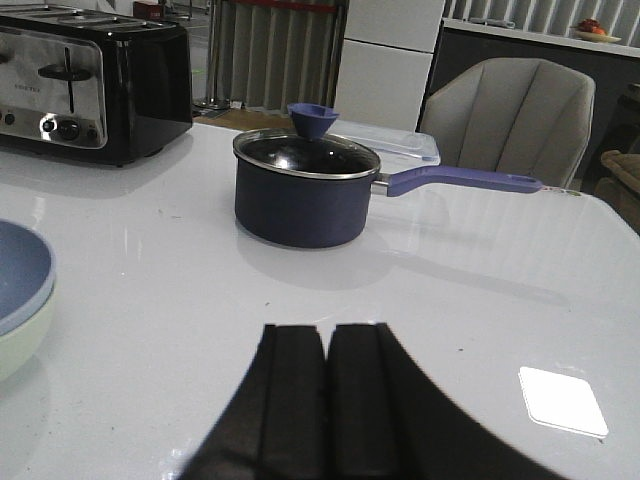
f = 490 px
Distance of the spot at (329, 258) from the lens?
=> about 54.2cm
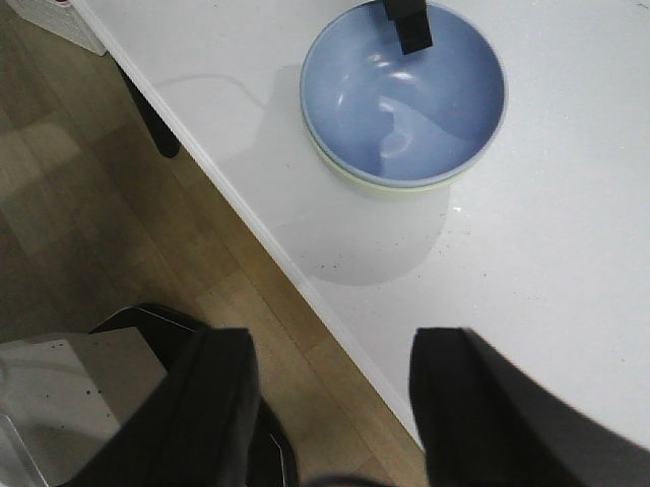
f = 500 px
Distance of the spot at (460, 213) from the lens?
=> about 38.1cm
